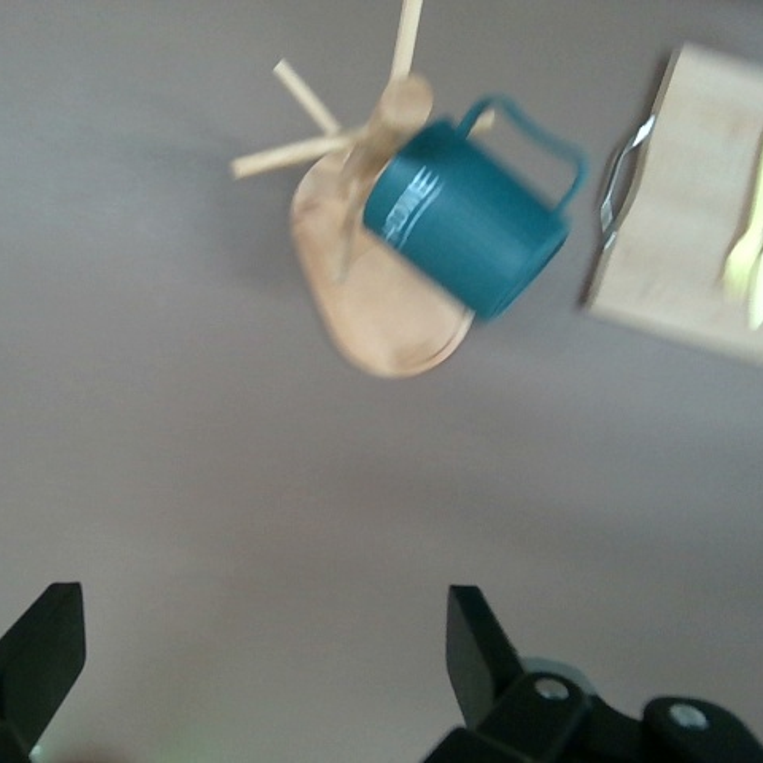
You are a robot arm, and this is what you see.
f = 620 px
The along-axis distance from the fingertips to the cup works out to 18.4 cm.
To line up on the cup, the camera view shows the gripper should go up.
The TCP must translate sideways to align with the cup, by 8.7 cm to the right.
